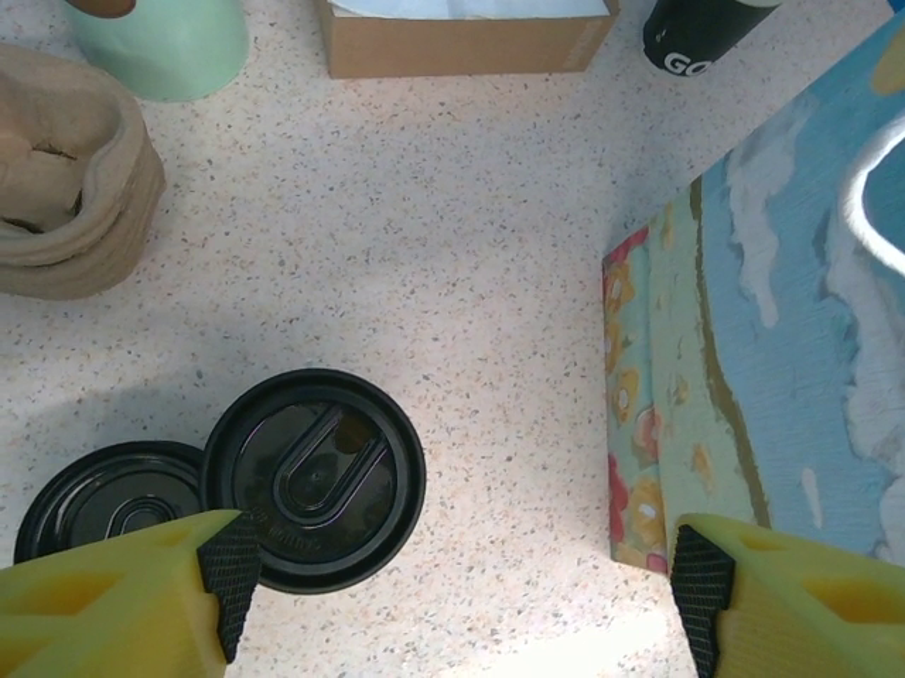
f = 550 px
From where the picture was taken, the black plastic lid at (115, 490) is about 0.261 m away.
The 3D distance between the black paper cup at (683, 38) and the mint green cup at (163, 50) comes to 0.366 m.
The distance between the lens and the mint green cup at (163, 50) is 0.324 m.
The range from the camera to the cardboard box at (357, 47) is 0.370 m.
